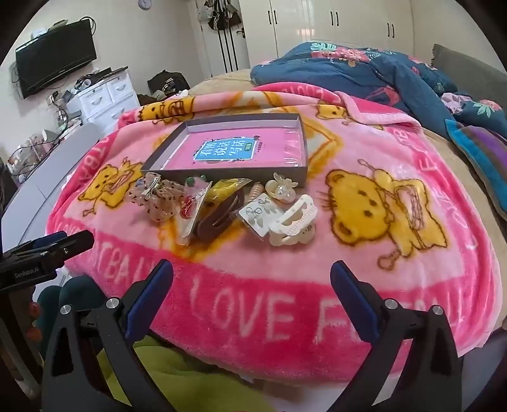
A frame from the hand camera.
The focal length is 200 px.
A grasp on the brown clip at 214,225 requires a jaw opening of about three centimetres.
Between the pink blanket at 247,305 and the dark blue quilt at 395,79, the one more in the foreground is the pink blanket.
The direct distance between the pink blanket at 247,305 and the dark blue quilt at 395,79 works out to seventy-seven centimetres.
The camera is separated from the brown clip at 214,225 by twenty-five centimetres.
